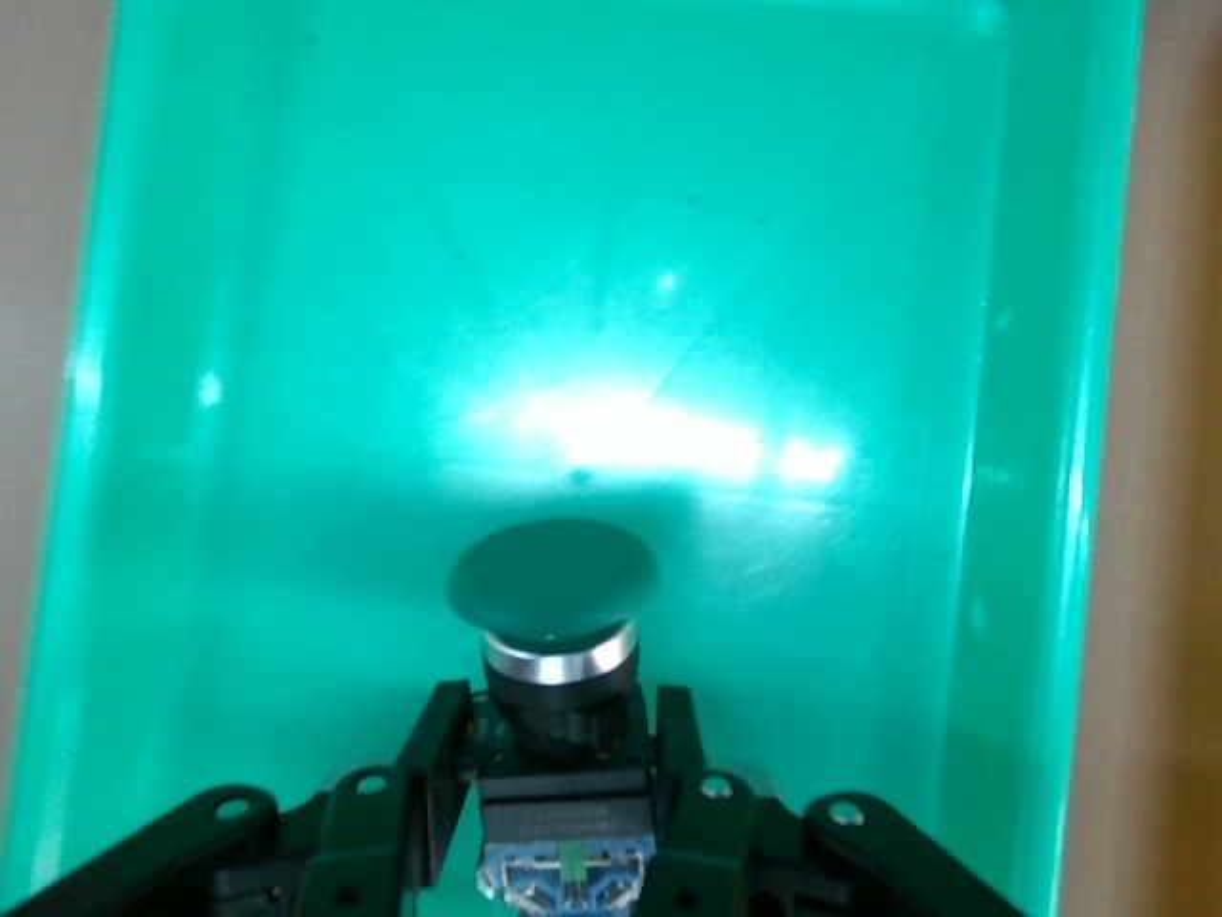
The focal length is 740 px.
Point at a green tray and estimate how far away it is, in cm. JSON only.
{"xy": [287, 287], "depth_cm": 20.3}
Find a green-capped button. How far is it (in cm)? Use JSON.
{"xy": [554, 574], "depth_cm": 14.6}
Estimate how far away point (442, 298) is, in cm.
20.3
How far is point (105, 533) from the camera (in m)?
0.182
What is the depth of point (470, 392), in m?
0.202
